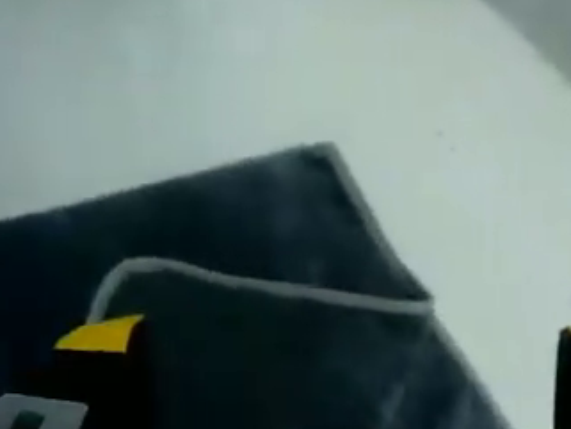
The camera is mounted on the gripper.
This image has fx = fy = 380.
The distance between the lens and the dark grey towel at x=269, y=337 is 19.9 centimetres.
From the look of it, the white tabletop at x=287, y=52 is 36.3 centimetres from the camera.
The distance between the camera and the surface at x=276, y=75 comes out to 33.9 centimetres.
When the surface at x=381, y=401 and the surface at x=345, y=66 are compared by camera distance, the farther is the surface at x=345, y=66.
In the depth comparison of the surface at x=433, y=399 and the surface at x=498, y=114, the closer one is the surface at x=433, y=399.
